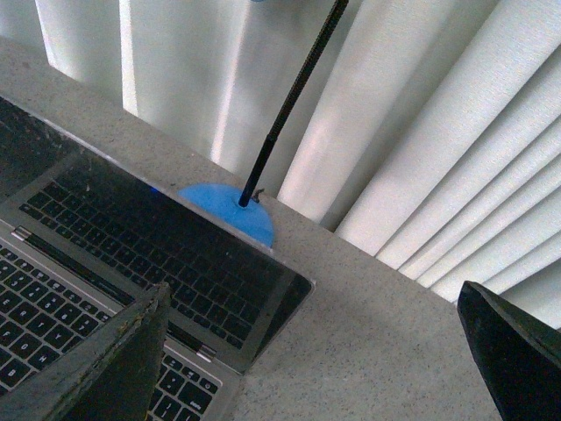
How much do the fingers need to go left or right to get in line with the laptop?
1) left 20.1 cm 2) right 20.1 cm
1) left 20.1 cm

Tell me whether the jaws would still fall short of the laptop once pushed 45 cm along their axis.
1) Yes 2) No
2) No

